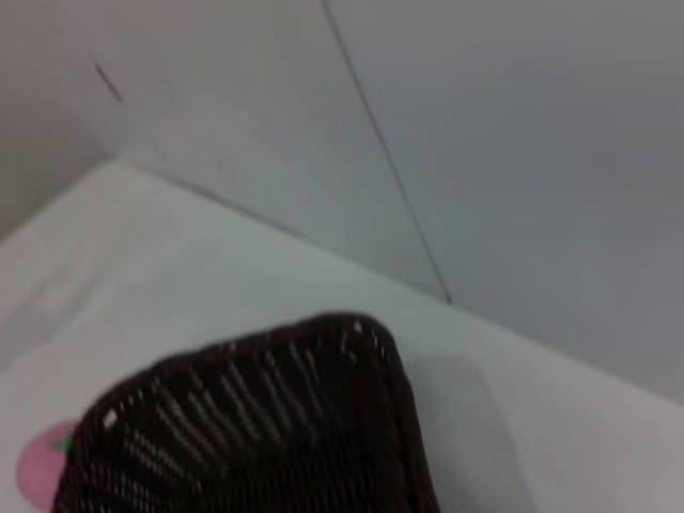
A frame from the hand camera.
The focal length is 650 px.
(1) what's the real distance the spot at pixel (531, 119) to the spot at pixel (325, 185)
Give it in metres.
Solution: ~0.223 metres
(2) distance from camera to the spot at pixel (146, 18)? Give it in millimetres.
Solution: Approximately 490 millimetres.
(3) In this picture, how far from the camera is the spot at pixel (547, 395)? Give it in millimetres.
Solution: The spot at pixel (547, 395) sits about 422 millimetres away.
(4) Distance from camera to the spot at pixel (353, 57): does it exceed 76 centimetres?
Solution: no
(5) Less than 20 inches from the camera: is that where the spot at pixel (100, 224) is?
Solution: no
